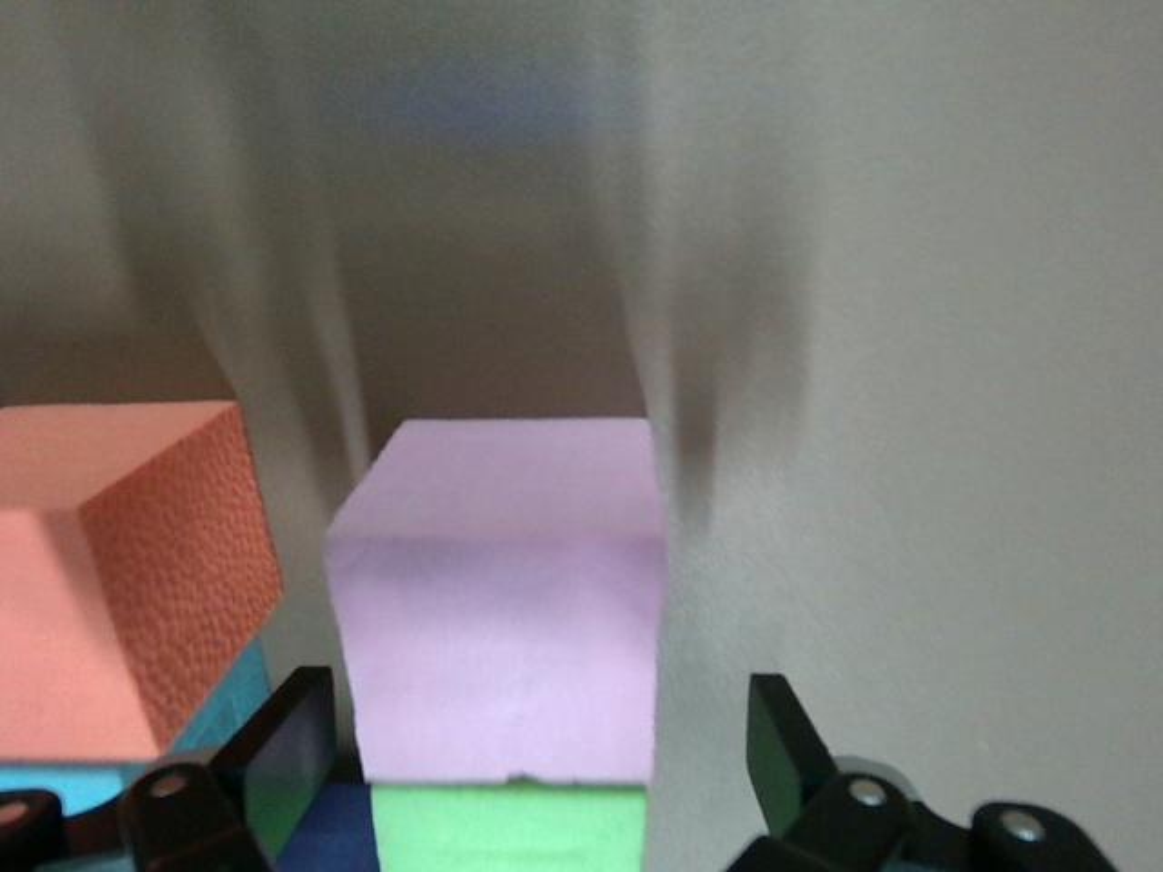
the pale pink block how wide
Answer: about 5.8 centimetres
